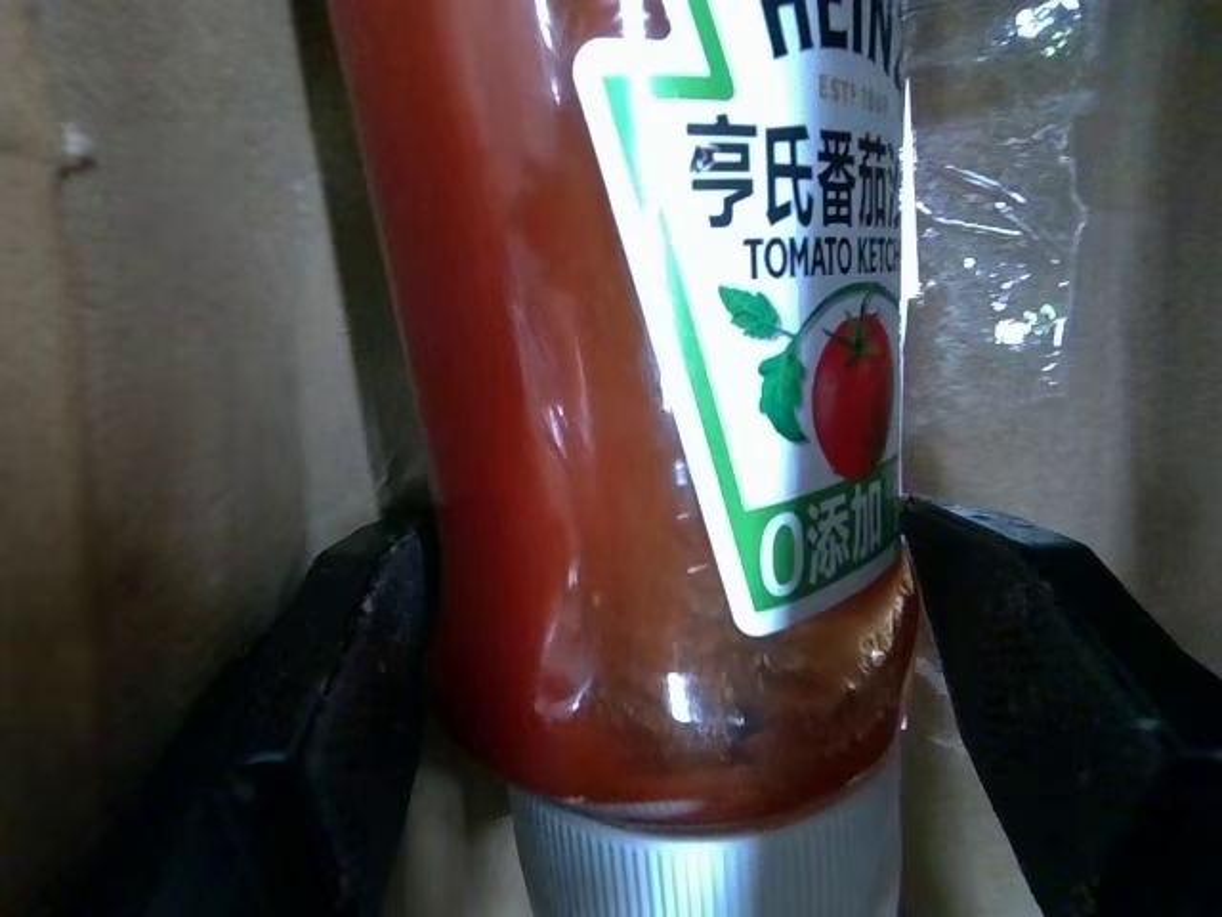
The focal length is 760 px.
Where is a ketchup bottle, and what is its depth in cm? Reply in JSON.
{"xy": [650, 384], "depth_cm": 7.1}
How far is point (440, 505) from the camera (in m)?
0.085
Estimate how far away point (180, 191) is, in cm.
7.5
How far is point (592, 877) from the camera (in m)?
0.083
